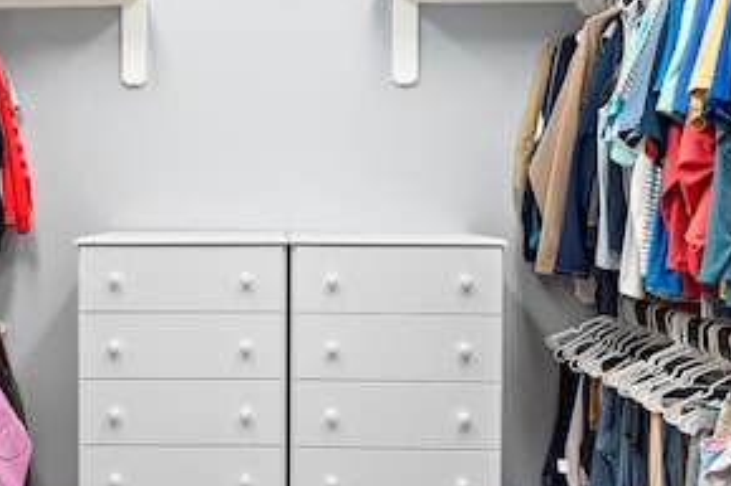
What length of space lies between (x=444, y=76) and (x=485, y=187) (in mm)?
409

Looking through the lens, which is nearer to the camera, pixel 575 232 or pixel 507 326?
pixel 575 232

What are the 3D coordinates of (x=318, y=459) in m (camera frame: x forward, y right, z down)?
(1.87, -0.14, 0.59)

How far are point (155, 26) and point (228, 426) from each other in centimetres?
136

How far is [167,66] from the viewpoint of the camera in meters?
2.23

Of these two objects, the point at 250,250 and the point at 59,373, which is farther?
the point at 59,373

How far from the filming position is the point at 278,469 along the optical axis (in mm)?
1864

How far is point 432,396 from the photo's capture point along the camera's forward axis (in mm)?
1886

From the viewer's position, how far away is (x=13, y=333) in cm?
223

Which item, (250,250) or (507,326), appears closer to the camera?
(250,250)

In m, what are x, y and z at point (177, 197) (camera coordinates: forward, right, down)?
(2.27, -0.67, -0.16)

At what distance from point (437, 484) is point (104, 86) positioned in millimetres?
1659

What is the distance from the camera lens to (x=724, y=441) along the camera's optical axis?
162cm

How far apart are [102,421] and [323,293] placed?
71 centimetres

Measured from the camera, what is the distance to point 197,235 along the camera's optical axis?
2037 mm

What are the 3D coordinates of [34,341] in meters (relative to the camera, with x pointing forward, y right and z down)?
(2.24, -1.18, 0.35)

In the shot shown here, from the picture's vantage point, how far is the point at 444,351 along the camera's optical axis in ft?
6.18

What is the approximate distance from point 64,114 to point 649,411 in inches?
79.7

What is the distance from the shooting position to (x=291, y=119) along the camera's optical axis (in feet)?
7.53

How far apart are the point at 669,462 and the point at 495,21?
4.75ft

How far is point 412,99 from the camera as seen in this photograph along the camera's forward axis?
2.33m
